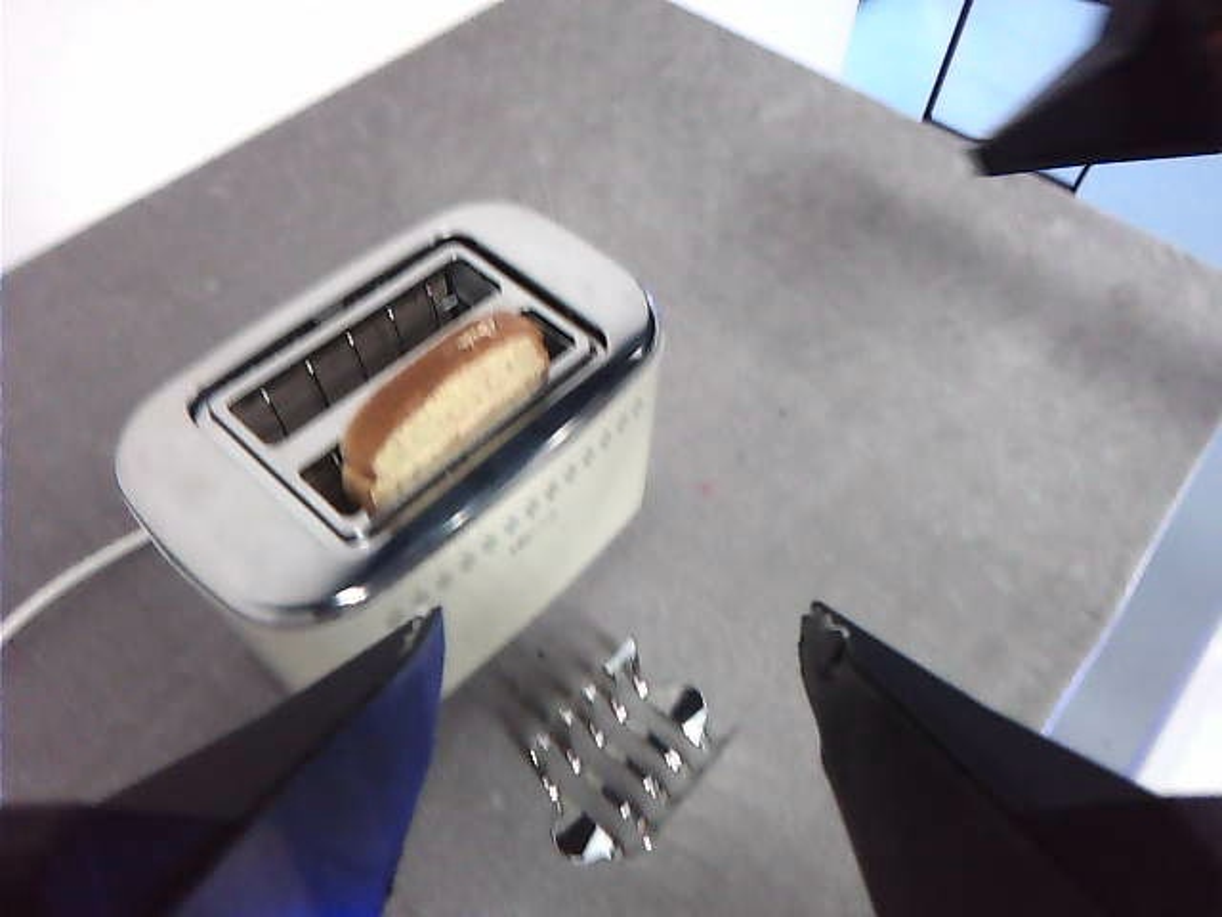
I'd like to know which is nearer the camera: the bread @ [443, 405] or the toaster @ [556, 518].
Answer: It's the bread.
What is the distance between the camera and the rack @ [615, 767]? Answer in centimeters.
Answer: The camera is 49.2 cm from the rack @ [615, 767].
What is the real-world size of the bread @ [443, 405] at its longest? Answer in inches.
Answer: Roughly 4.1 in at its longest.
